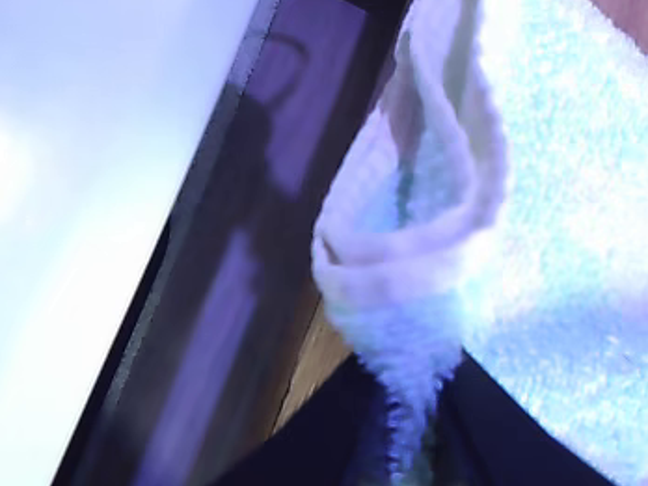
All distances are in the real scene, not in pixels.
From the point at (243, 30) to the point at (66, 17) it is 0.03m.
Looking at the point at (92, 384) and the point at (425, 412), what sits nearer the lens is the point at (425, 412).
The distance between the lens and the point at (73, 423) is 0.16m.
The estimated depth of the point at (200, 172) from the camera is 0.18m.
The point at (243, 30) sits 0.18m from the camera.
